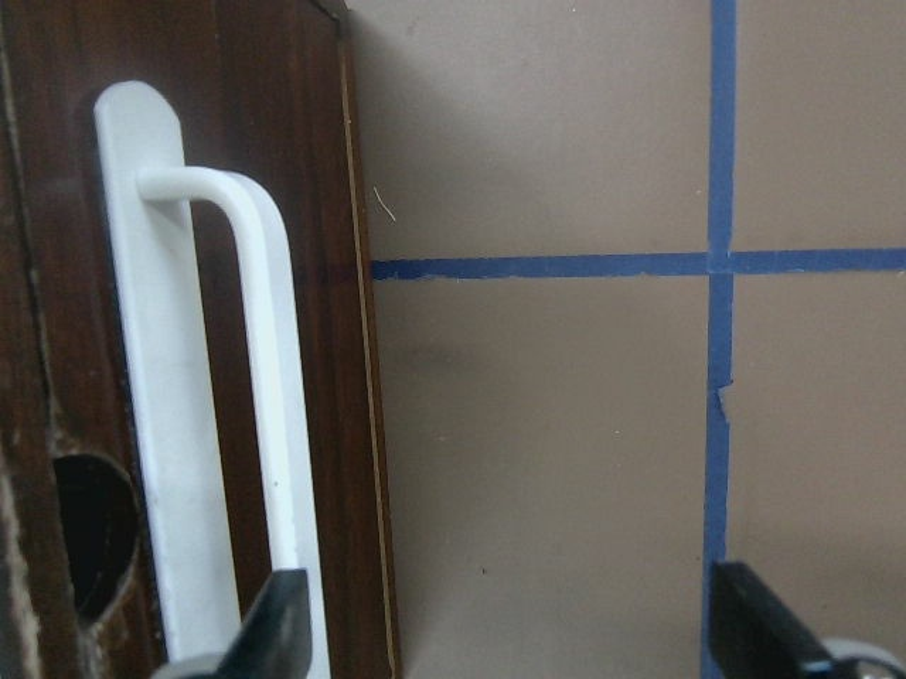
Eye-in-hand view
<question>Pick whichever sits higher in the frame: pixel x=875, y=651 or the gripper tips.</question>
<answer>the gripper tips</answer>
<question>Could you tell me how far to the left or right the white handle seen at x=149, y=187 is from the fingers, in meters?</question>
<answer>left 0.086 meters</answer>
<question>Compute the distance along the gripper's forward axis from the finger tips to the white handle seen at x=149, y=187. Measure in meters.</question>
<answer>about 0.006 meters</answer>
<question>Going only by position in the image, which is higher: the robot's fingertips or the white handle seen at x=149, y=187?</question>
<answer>the white handle seen at x=149, y=187</answer>
